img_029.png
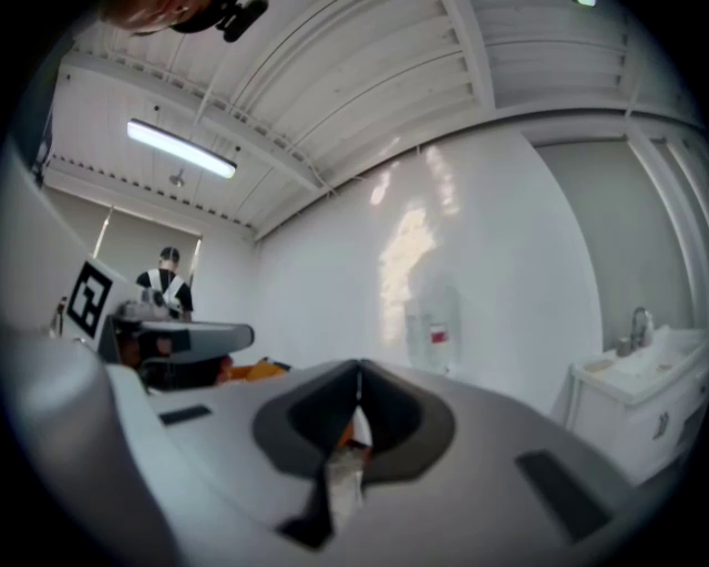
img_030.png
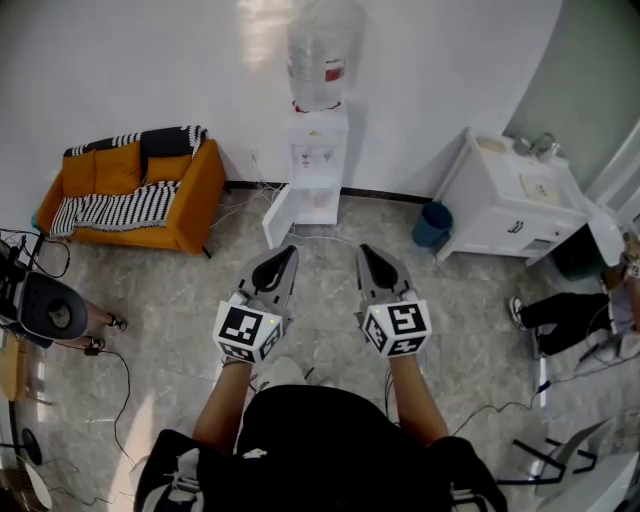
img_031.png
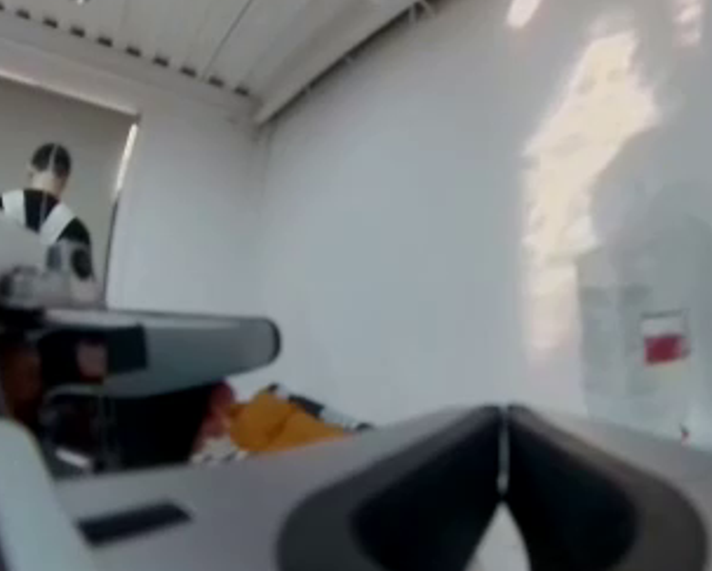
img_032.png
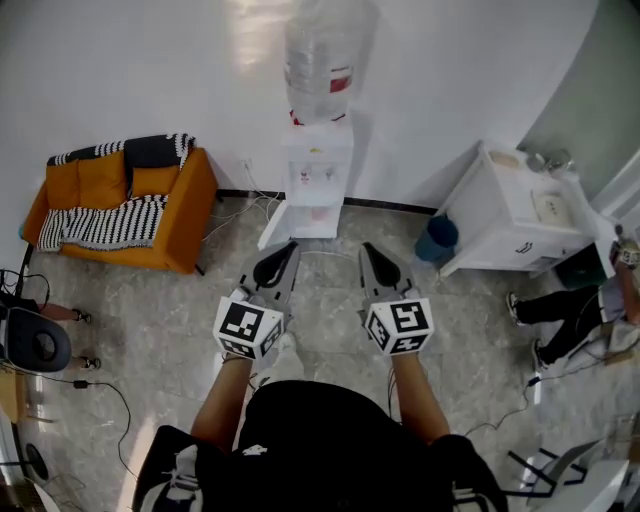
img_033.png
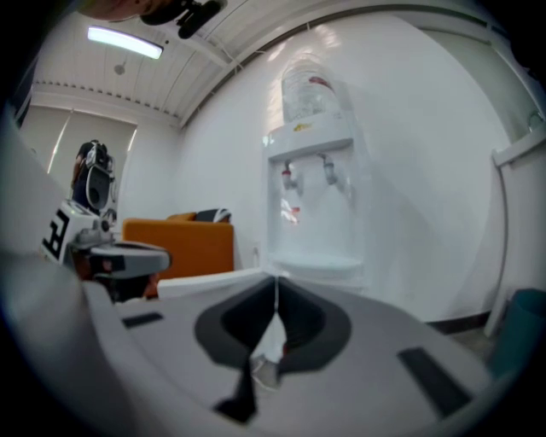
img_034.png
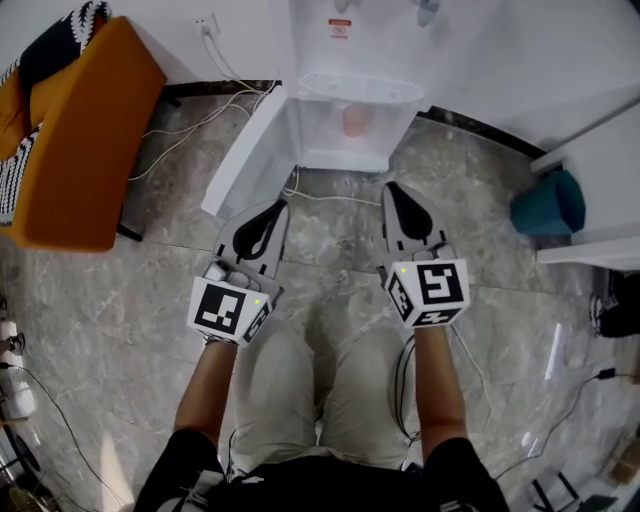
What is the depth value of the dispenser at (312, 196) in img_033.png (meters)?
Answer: Its depth is about 0.33 m.
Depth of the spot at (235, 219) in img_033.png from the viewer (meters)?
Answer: I'd estimate 0.93 m.
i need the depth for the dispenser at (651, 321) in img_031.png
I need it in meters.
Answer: Looks like 0.50 m.
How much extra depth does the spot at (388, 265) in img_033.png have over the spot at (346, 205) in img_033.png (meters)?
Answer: Around 0.10 m deeper.
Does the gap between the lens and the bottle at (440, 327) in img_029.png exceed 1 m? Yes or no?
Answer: No
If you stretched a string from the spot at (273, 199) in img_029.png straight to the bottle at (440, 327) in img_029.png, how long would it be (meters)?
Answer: About 2.63 m, straight-line.
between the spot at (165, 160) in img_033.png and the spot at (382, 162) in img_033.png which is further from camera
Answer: The more distant is the spot at (165, 160) in img_033.png.
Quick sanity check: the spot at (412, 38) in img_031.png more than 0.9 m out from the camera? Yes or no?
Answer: Yes
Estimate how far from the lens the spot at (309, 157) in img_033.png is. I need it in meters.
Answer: About 0.34 m.
